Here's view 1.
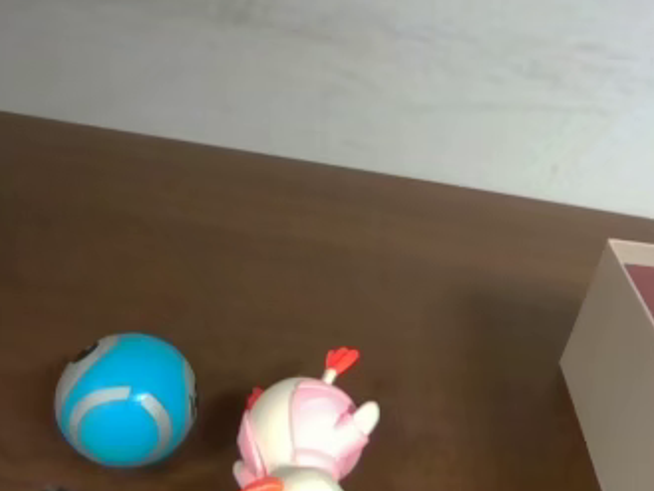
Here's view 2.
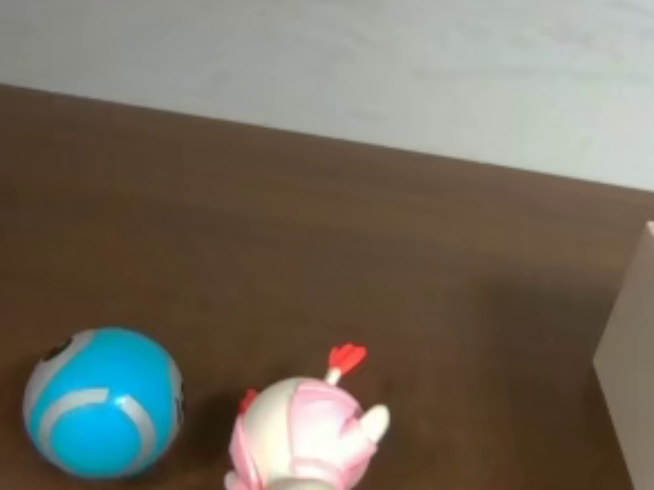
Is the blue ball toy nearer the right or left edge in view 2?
Left

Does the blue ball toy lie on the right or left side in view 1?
Left

